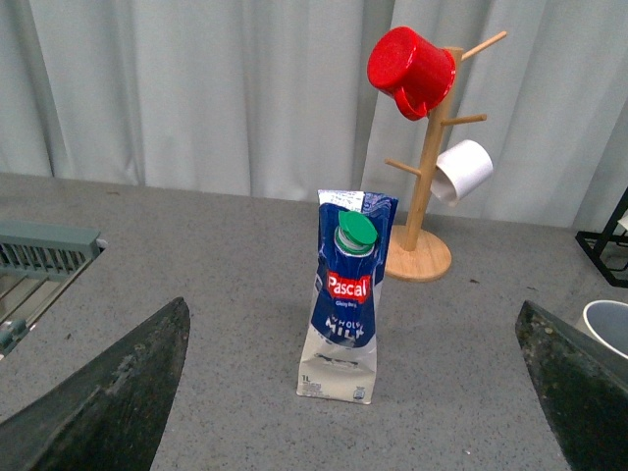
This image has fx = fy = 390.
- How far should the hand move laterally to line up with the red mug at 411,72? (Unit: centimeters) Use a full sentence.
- The lateral offset of the red mug at 411,72 from the gripper fingertips is 8.9 centimeters right.
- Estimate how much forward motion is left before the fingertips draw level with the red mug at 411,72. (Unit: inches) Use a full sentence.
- Along the gripper's pointing direction, the red mug at 411,72 lies ahead of the fingertips by 13.7 inches.
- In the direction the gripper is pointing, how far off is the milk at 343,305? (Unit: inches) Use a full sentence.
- The approach depth from the fingertips to the milk at 343,305 is about 6.0 inches.
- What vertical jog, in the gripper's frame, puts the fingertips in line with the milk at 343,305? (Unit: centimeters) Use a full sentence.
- The TCP, moving up or down in the gripper's own frame to center on the milk at 343,305, needs to go 12.2 centimeters down.
